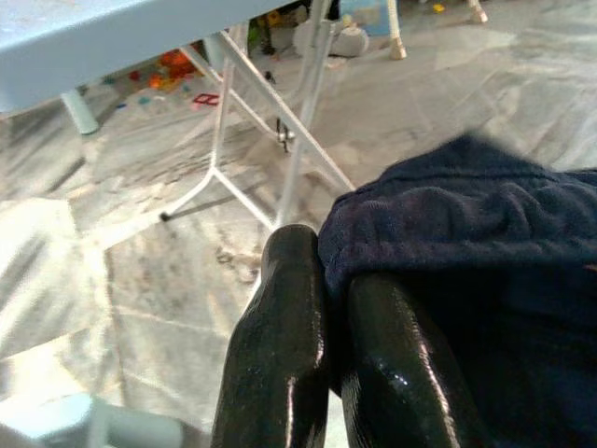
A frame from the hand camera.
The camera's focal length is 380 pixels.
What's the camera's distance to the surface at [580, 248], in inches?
3.1 in from the camera.
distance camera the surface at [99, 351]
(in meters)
Roughly 0.941 m.
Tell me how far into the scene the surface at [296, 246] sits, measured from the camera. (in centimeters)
I'd estimate 7.9 cm.
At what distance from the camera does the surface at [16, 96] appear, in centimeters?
Roughly 28.0 cm from the viewpoint.
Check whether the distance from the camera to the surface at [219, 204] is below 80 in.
yes
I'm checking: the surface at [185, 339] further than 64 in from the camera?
no
